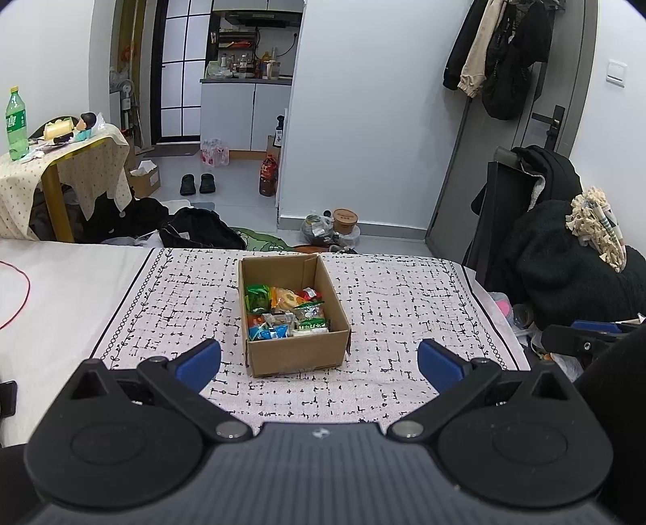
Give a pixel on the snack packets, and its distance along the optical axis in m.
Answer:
[285,313], 0.504 m

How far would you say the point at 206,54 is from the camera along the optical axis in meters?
2.30

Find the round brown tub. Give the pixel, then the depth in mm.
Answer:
(345, 220), 1584 mm

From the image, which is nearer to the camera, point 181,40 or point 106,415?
point 106,415

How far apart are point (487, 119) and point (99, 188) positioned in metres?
1.85

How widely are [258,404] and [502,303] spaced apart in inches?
22.15

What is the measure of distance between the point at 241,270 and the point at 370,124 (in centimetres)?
123.7

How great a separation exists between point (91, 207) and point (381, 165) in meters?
1.51

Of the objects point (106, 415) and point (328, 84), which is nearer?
point (106, 415)

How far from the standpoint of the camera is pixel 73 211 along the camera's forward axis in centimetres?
118.1

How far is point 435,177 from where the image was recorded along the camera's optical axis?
1625 mm

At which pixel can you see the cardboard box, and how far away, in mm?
[296, 355], 444 mm

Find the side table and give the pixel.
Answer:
(24, 170)

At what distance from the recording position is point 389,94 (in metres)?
1.32

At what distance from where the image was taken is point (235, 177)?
2236 mm

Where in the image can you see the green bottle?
(15, 123)

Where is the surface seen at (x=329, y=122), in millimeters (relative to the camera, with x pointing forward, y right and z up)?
(1405, 49, 748)

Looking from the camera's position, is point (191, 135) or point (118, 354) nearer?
point (118, 354)

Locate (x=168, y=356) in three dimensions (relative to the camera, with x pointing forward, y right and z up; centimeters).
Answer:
(45.9, -26.1, -14.9)

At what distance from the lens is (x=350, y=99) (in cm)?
132.9

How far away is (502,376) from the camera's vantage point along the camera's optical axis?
0.08m

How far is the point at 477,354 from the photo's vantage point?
21.02 inches
